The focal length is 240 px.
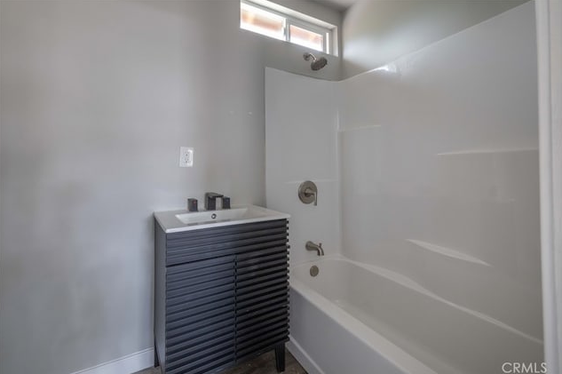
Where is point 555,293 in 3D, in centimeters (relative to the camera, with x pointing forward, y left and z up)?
(34, -38, -15)

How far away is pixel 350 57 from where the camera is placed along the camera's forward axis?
2244 mm

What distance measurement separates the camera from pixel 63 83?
1334 millimetres

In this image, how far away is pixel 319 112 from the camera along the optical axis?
2.20 metres

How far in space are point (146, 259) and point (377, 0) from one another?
8.60 ft

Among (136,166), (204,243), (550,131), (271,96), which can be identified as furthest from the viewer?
(271,96)

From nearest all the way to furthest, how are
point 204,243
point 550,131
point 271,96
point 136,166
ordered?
point 550,131, point 204,243, point 136,166, point 271,96

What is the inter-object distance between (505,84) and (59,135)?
94.0 inches

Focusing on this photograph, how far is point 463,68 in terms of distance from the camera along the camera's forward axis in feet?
4.64

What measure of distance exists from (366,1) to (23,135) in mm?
2603

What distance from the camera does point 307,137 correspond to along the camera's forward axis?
2149 millimetres

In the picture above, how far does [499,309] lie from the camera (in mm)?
1274

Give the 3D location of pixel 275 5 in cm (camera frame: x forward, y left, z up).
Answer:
(205, 4, 153)

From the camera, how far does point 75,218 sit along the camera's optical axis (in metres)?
1.37

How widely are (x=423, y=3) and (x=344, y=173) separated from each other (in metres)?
1.33

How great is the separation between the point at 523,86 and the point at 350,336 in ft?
4.86

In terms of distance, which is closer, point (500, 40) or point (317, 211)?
point (500, 40)

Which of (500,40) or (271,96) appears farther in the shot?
(271,96)

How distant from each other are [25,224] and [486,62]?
261 cm

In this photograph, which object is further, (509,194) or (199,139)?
(199,139)

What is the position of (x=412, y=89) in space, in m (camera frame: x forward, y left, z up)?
(1.67, -0.91, 0.67)

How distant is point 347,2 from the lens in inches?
86.4

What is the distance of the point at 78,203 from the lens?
1375 mm
